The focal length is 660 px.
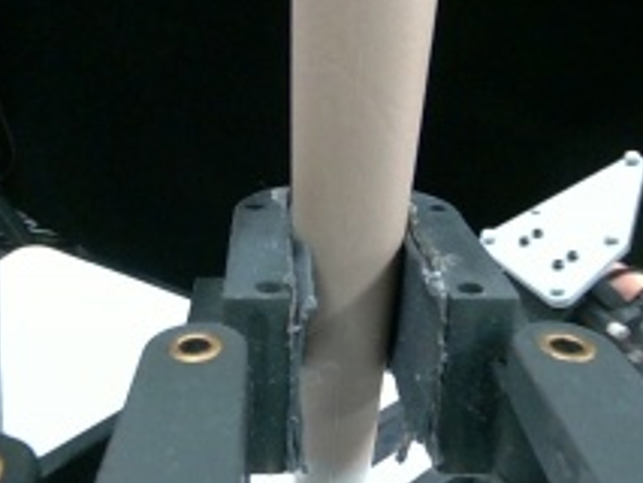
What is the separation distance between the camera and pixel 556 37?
3.396 feet

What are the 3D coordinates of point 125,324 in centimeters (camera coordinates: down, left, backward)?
(7.2, 17.3, -57.1)

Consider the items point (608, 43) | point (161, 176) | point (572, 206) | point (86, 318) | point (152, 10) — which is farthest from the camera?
point (161, 176)

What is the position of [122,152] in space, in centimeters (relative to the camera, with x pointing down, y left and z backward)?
(-18.2, 40.7, -130.7)

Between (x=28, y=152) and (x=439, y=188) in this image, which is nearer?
(x=439, y=188)

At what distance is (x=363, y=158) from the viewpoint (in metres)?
0.084

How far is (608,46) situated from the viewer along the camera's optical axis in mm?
1026

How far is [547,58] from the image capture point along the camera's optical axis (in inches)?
41.38

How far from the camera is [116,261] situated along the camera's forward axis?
56.44 inches

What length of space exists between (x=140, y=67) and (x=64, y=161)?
295 millimetres

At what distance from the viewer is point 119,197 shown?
4.457 ft

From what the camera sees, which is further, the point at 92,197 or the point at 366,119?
the point at 92,197

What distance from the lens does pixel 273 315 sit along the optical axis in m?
0.079

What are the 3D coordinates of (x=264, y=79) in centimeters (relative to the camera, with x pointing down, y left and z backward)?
(-29.1, 10.4, -116.0)

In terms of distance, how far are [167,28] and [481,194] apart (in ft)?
2.106

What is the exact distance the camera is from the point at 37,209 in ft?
4.701

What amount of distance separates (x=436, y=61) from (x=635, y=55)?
304 mm

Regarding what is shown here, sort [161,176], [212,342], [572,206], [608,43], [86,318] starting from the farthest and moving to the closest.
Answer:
[161,176], [608,43], [86,318], [572,206], [212,342]

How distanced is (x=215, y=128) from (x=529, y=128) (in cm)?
56.2

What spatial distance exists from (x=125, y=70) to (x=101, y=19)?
0.104 m

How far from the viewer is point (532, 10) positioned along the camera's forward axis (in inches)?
40.36

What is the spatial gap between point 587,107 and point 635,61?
0.096 meters
